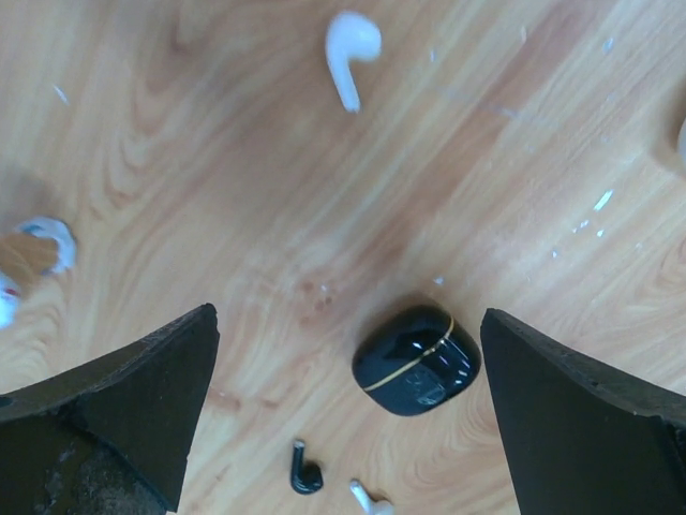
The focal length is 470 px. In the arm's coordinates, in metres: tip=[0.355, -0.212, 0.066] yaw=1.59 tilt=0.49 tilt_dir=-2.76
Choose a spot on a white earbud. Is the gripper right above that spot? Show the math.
White earbud: pixel (353, 37)
Going straight down, the gripper lands at: (372, 250)
Gap right in the image ≈ -0.007 m
Gap up in the image ≈ 0.081 m
Image right, in the arm's axes = (cos(yaw), sin(yaw)) = (cos(1.59), sin(1.59)) = (-0.019, 1.000)
Image up, in the arm's axes = (-sin(yaw), cos(yaw)) = (-1.000, -0.019)
Move = gap right × image right + gap up × image up = -0.007 × (-0.019, 1.000) + 0.081 × (-1.000, -0.019) = (-0.081, -0.009) m
Target = tip + move = (0.355, -0.212) + (-0.081, -0.009) = (0.274, -0.221) m
Length of the move = √((-0.081)² + (-0.009)²) = 0.081 m
Lined up (within 0.02 m)? 0.081 ≥ 0.02, so no
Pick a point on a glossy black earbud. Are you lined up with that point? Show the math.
Glossy black earbud: pixel (306, 471)
Going straight down, the gripper lands at: (372, 250)
Gap right in the image ≈ -0.033 m
Gap up in the image ≈ -0.139 m
Image right, in the arm's axes = (cos(yaw), sin(yaw)) = (cos(1.59), sin(1.59)) = (-0.019, 1.000)
Image up, in the arm's axes = (-sin(yaw), cos(yaw)) = (-1.000, -0.019)
Move = gap right × image right + gap up × image up = -0.033 × (-0.019, 1.000) + (-0.139) × (-1.000, -0.019) = (0.140, -0.030) m
Target = tip + move = (0.355, -0.212) + (0.140, -0.030) = (0.495, -0.242) m
Length of the move = √(0.140² + (-0.030)²) = 0.143 m
Lined up (within 0.02 m)? 0.143 ≥ 0.02, so no
